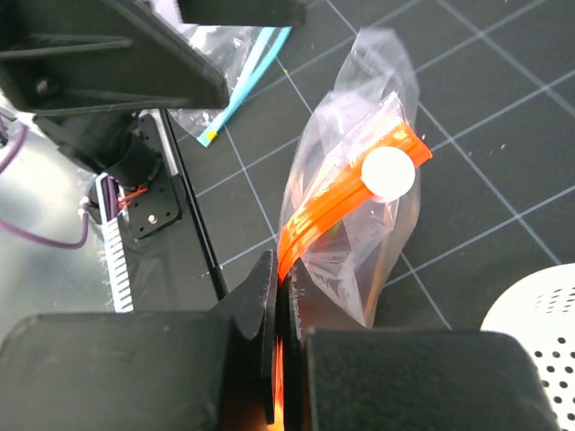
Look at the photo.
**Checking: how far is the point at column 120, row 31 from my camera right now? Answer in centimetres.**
The range from the camera to the point at column 120, row 31 is 12 cm.

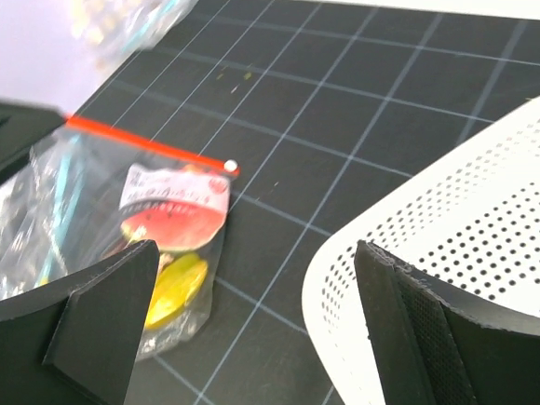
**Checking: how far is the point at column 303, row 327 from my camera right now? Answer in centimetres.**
The range from the camera to the point at column 303, row 327 is 37 cm.

